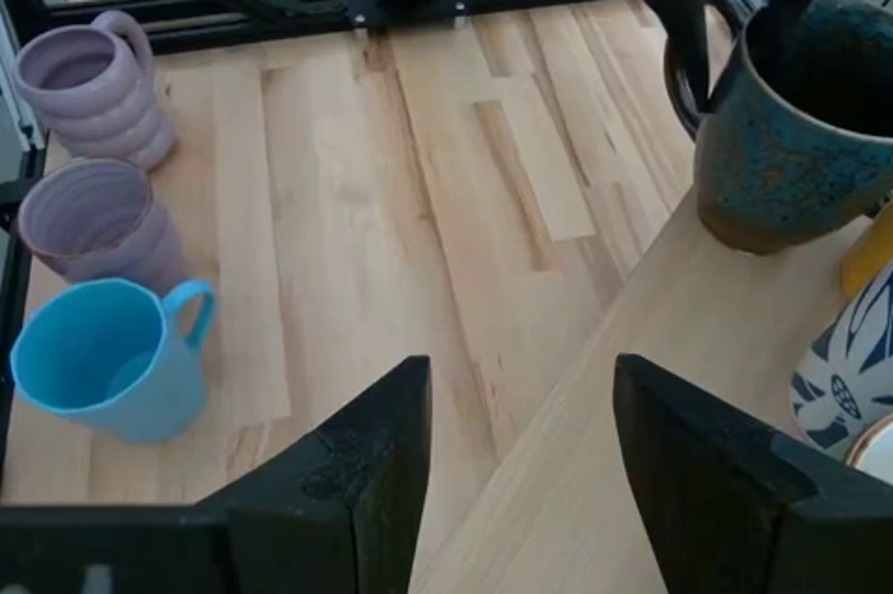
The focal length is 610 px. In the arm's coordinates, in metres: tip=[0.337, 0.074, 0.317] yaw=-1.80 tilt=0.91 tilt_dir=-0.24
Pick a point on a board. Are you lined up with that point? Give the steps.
Board: at (673, 336)
Where the gripper would land if it went straight down: (489, 535)
Gap right in the picture ≈ 0.101 m
Gap up in the picture ≈ 0.101 m
Picture right, in the arm's axes = (cos(yaw), sin(yaw)) = (cos(-1.80), sin(-1.80)) = (-0.227, -0.974)
Picture up, in the arm's axes = (-sin(yaw), cos(yaw)) = (0.974, -0.227)
Move = gap right · picture right + gap up · picture up = 0.101 · (-0.227, -0.974) + 0.101 · (0.974, -0.227) = (0.075, -0.121) m
New position = tip + move = (0.337, 0.074) + (0.075, -0.121) = (0.412, -0.047) m
Distance to move = √(0.075² + (-0.121)²) = 0.142 m
Lined up (within 0.02 m)? 0.142 ≥ 0.02, so no
